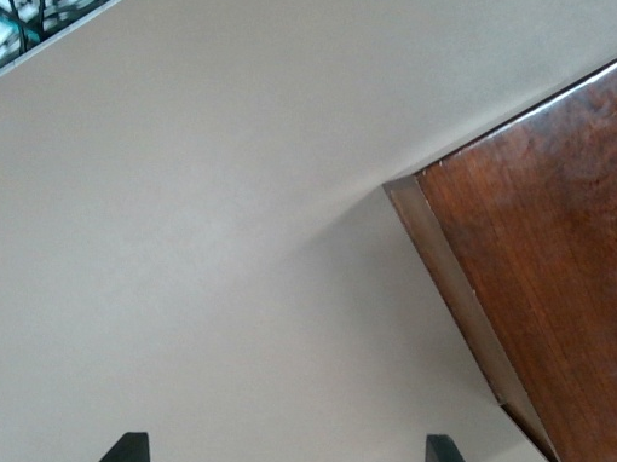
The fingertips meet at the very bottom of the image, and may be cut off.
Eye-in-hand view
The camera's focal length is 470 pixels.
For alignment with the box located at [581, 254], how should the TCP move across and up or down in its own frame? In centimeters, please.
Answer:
right by 23.4 / up by 6.5
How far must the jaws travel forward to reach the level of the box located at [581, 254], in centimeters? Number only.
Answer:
23.8
